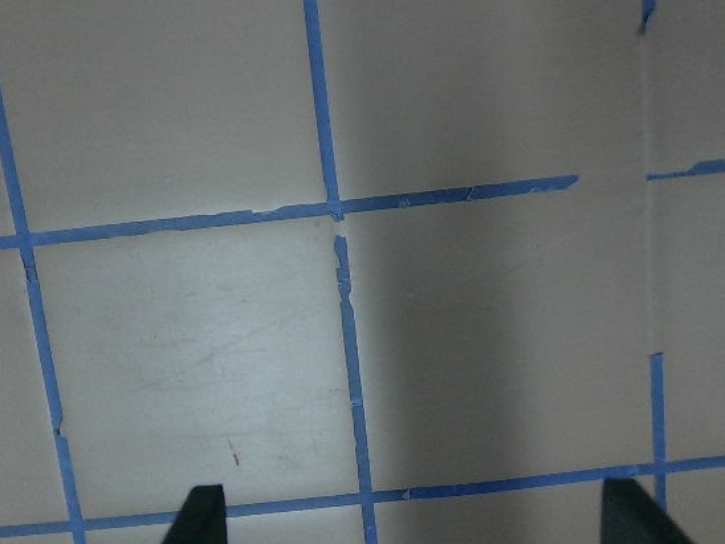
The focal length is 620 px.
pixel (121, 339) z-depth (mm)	492
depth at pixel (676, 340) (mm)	491
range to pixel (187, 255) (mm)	478
